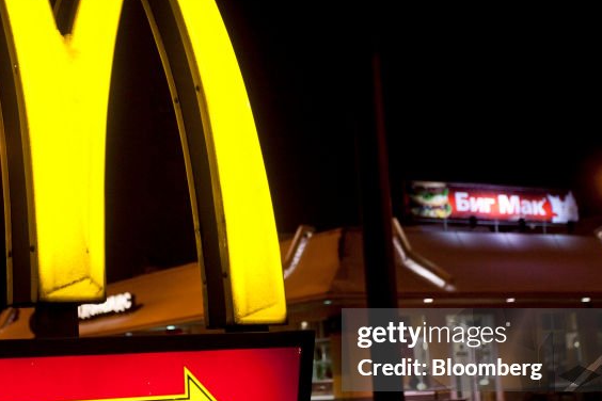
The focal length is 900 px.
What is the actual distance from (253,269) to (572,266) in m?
26.7

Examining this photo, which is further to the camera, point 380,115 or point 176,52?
point 380,115

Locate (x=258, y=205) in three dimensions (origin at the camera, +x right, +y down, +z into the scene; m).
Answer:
(-0.16, 0.02, 3.36)

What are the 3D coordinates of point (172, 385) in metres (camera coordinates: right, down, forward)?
(-0.41, 0.58, 2.81)

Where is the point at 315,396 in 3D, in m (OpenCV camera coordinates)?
(0.41, 5.67, 26.06)

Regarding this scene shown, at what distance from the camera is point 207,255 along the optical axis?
3.38 meters

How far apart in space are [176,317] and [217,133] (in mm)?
22471

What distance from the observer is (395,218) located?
1078 inches

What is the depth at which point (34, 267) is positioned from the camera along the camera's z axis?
288 cm

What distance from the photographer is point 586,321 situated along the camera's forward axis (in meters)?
29.7

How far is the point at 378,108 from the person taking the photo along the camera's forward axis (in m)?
16.1

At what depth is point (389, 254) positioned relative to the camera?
16.0 m

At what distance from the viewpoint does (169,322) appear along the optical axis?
84.1 ft

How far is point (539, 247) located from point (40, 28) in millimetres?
27364

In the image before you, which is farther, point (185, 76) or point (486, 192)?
point (486, 192)

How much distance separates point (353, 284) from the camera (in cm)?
2270

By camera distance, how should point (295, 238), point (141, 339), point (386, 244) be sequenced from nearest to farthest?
point (141, 339)
point (386, 244)
point (295, 238)

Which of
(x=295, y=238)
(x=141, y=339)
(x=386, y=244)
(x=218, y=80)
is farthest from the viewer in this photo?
(x=295, y=238)

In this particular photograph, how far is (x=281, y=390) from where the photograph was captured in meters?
3.04

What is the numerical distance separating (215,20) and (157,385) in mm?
1468

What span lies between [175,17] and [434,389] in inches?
969

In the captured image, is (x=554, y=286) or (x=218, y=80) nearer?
(x=218, y=80)

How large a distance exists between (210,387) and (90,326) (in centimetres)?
3113
